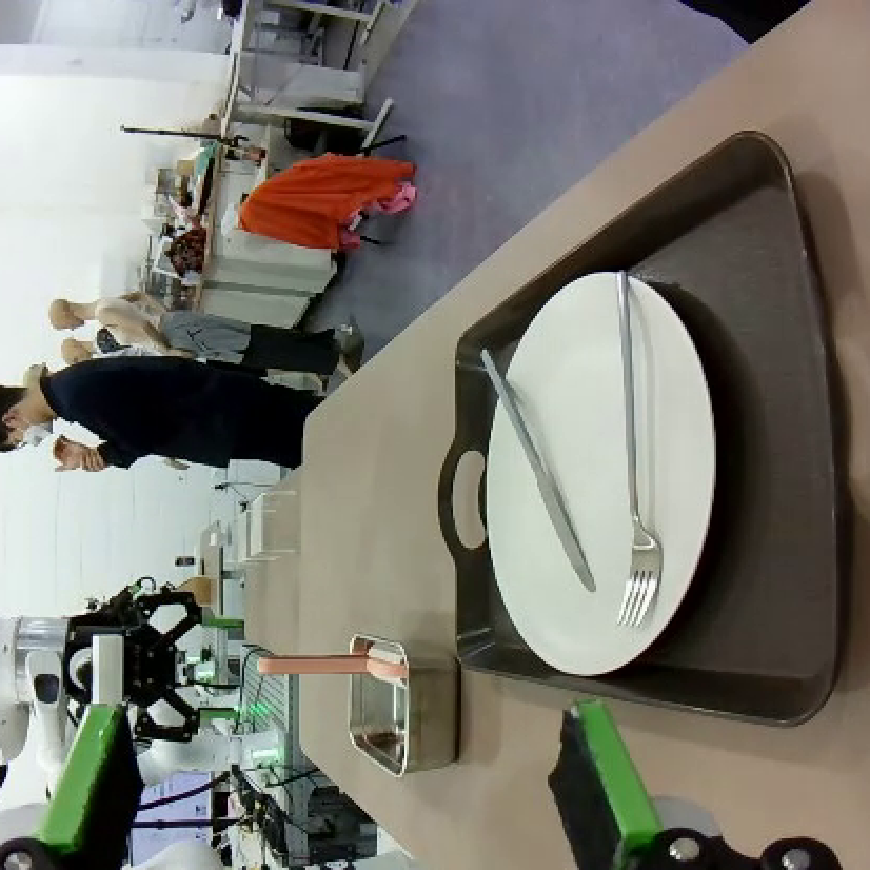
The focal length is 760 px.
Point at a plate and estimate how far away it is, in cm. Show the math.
Position in the image: (563, 373)
Endpoints: (578, 672), (618, 316)
Apparent size = sqrt((618 - 578)^2 + (672 - 316)^2) = 358 px
Physical size ≈ 23.0 cm
Distance from the camera = focal length * physical size / apparent size = 760 * 23.0 / 358 = 48.8 cm
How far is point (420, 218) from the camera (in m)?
3.209
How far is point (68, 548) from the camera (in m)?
4.334
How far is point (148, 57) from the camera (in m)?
3.595
